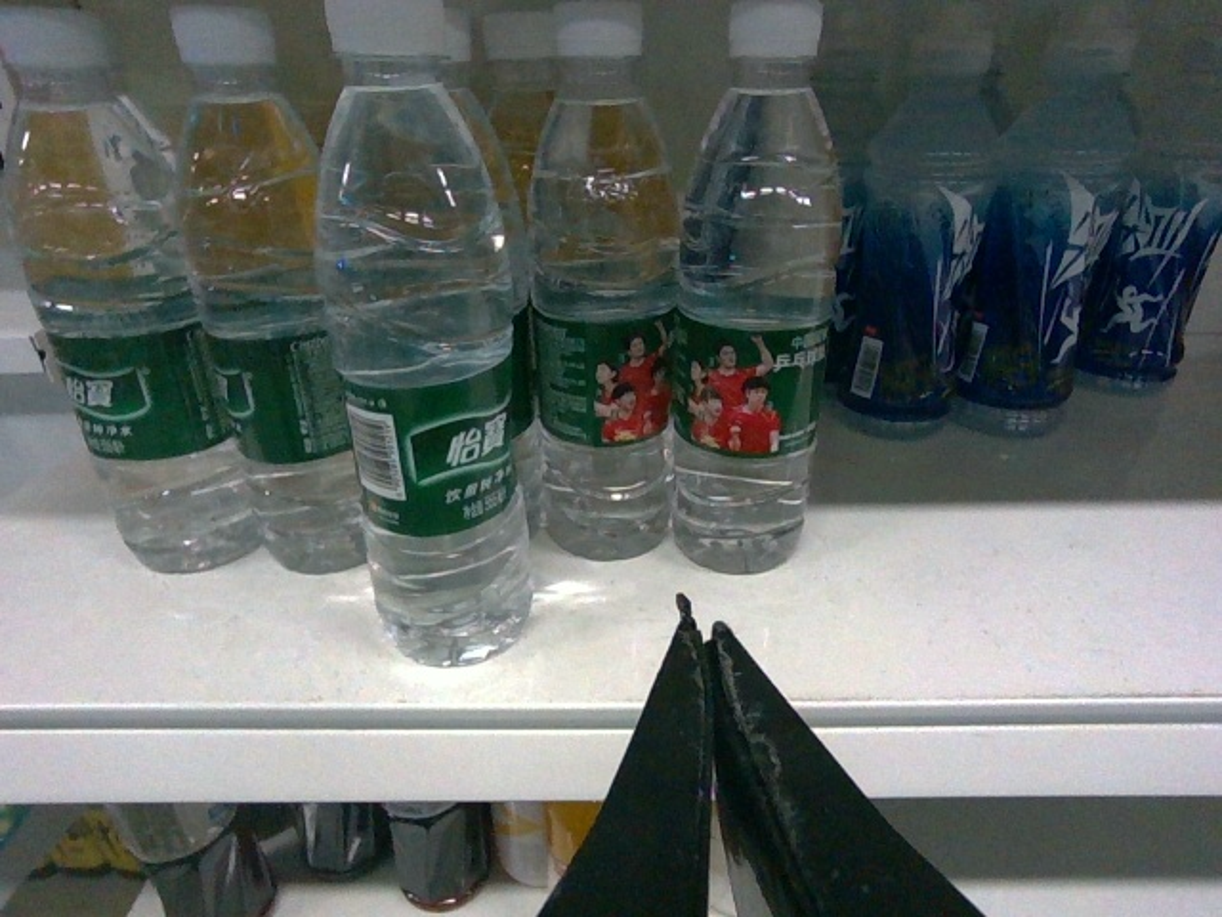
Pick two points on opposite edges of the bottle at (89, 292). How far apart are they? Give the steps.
True span ≈ 5.6 cm
Endpoints: (36, 305), (186, 269)
Apparent span = √((186 − 36)² + (305 − 269)²) = 154 px
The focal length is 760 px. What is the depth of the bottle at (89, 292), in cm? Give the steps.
Depth = focal length × true span / apparent span = 760 × 5.6 / 154 = 27.6 cm
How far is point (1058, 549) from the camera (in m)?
0.363
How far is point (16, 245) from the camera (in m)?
0.282
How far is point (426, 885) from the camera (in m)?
0.489
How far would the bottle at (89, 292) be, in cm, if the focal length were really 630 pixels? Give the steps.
Depth = focal length × true span / apparent span = 630 × 5.6 / 154 = 22.9 cm
